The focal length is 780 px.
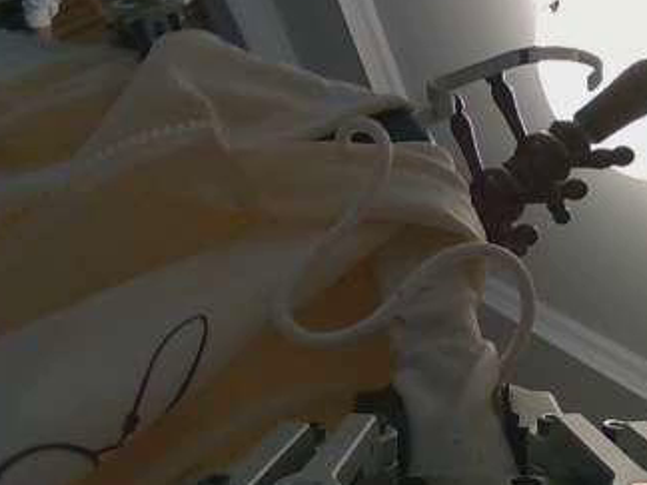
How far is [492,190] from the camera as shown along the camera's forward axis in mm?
1081

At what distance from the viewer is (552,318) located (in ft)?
12.209

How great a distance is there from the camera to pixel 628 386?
10.796ft

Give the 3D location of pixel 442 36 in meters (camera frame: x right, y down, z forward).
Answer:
(0.507, -0.875, 3.271)

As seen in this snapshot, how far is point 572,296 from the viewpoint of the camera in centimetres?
354.9

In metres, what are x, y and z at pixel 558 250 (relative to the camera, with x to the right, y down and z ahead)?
(1.057, 0.036, 3.431)

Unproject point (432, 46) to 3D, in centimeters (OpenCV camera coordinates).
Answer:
(48.2, -86.3, 339.9)

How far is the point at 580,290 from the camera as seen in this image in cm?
346.7

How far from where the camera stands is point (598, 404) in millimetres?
3528

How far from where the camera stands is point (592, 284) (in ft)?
10.909

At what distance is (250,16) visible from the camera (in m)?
4.412

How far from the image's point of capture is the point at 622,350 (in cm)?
341.3
